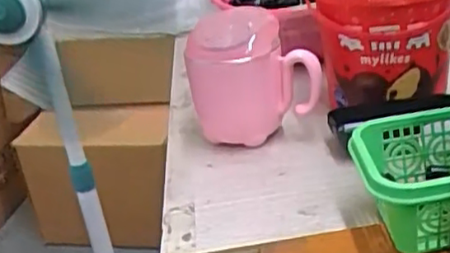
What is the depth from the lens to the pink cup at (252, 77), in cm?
54.0
